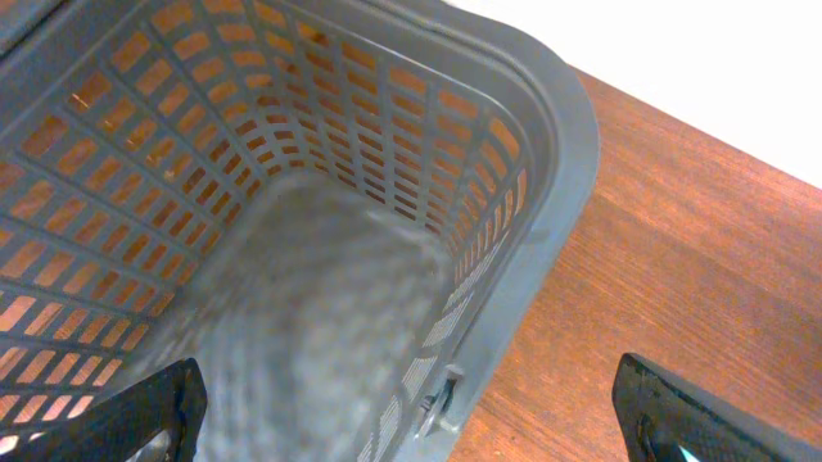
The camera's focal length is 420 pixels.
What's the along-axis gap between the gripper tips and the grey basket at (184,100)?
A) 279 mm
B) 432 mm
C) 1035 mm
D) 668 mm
A
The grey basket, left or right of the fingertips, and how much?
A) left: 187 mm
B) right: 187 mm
A
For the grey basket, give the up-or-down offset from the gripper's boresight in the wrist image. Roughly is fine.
up: 20 mm
